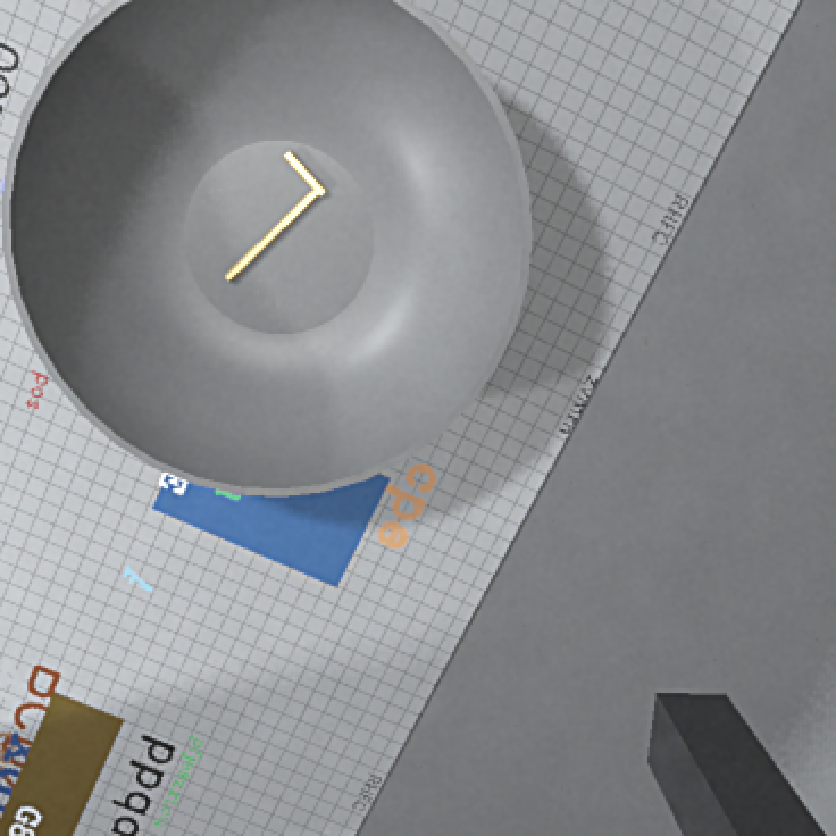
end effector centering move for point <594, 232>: Right by 4.0 in, up by 1.9 in
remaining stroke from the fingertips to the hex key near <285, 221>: 10.3 in
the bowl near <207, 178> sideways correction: Left by 1.9 in
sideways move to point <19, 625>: Left by 5.6 in
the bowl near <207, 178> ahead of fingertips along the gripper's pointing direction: 10.4 in
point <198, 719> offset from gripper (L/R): Left by 2.5 in
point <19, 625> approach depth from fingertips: 10.4 in
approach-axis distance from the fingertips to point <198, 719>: 10.3 in
